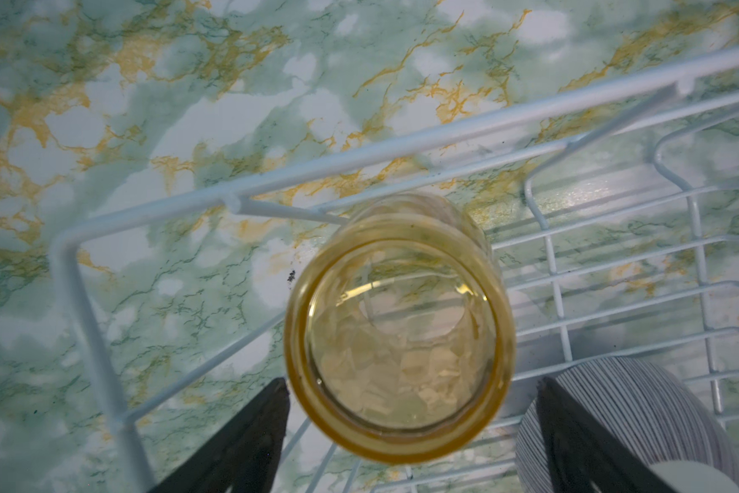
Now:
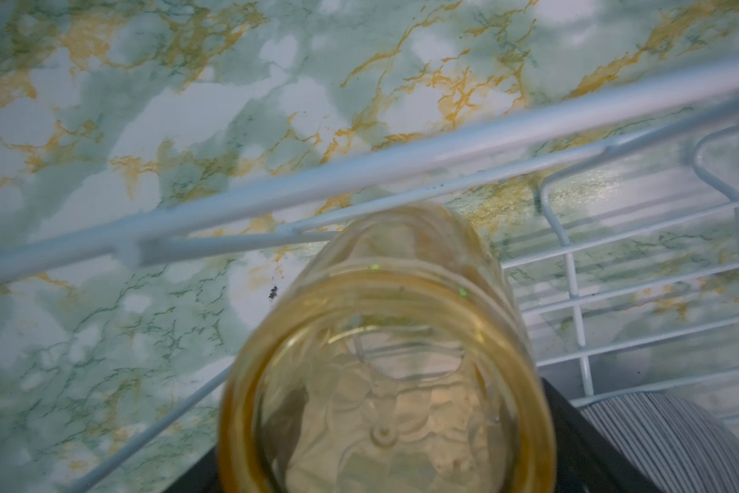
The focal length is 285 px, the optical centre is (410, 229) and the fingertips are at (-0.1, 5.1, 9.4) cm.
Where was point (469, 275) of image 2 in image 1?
[462, 230]
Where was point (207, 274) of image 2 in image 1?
[233, 260]
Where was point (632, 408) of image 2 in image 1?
[603, 368]
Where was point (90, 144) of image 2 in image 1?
[134, 146]
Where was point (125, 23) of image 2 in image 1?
[170, 43]
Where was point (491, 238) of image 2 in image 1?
[482, 227]
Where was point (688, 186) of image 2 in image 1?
[651, 181]
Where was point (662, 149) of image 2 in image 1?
[629, 149]
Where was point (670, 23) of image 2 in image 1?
[630, 43]
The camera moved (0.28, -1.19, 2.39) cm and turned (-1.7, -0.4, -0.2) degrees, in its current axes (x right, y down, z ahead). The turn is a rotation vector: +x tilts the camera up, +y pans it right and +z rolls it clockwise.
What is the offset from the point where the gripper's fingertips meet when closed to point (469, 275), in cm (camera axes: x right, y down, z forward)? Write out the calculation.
Match in image 1: (462, 230)
Lens distortion: small
Corrected for the turn = (462, 230) rotated by (1.7, 0.4, 0.2) degrees = (464, 222)
Shift in y = 222 - 275 = -53 px
Pixels from centre = 222 - 229 = -7 px
Depth = (focal length × move down - pixels from centre × move ahead) / shift = (285 × (-1.19) - (-7) × 2.39) / (-53) = (-339.15 - (-16.73)) / (-53) = -322.42 / (-53) = 6.1 cm
Right of the camera = (x - centre x) × depth / focal length = (469 - 410) × 6.1 / 285 = 1.3 cm
Down from the camera = (y - centre y) × depth / focal length = (275 - 229) × 6.1 / 285 = 1.0 cm
Offset = (right, down, depth) - fingertips = (1.3, 1.0, 6.1) - (-0.1, 5.1, 9.4) = (1.4, -4.1, -3.3) cm
Between the fingers? no
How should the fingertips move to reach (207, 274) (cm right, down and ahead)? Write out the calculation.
Match in image 1: (233, 260)
Lens distortion: small
Corrected for the turn = (233, 260) rotated by (1.7, 0.4, 0.2) degrees = (236, 251)
Shift in x = 236 - 207 = 29 px
Pixels from centre = 236 - 410 = -174 px
Depth = (focal length × move right - pixels from centre × move ahead) / shift = (285 × 0.28 - (-174) × 2.39) / 29 = (79.8 - (-415.86)) / 29 = 495.66 / 29 = 17.1 cm
Right of the camera ≈ -12.3 cm
Down from the camera ≈ 2.5 cm
Offset = (right, down, depth) - fingertips = (-12.3, 2.5, 17.1) - (-0.1, 5.1, 9.4) = (-12.2, -2.6, 7.7) cm
Between the fingers? no
